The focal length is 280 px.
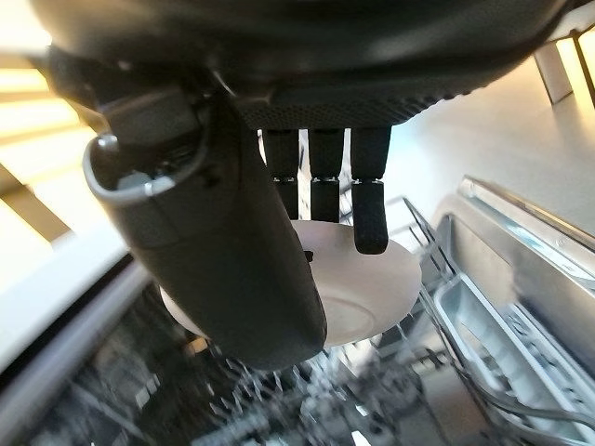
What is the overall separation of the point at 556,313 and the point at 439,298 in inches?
4.46

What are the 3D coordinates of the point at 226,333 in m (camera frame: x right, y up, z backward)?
(-0.018, -0.025, -0.071)

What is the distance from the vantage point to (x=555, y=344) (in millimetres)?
229

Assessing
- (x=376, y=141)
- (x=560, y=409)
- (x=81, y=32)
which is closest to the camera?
(x=81, y=32)

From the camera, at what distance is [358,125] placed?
82 mm

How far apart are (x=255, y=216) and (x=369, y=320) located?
0.327ft

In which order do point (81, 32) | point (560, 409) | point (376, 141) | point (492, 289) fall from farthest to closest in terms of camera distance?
point (492, 289) > point (560, 409) > point (376, 141) > point (81, 32)

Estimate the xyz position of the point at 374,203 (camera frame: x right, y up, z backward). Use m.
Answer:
(0.034, 0.013, -0.125)

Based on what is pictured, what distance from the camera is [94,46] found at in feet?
0.133

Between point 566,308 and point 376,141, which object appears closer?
point 376,141

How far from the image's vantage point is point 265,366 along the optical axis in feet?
0.281

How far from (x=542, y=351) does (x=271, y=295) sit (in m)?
0.279

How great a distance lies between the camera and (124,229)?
51 mm

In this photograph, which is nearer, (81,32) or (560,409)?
(81,32)

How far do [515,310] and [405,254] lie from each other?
8.49 inches

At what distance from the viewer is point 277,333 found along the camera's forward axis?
0.247 ft

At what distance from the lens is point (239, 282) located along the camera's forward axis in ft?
0.197

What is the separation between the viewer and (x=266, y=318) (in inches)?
2.76

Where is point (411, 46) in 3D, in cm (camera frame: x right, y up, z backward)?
(1.9, 3.1, -4.6)

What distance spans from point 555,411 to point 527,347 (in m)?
0.056

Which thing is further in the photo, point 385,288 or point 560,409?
point 560,409

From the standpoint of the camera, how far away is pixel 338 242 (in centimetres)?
12.7
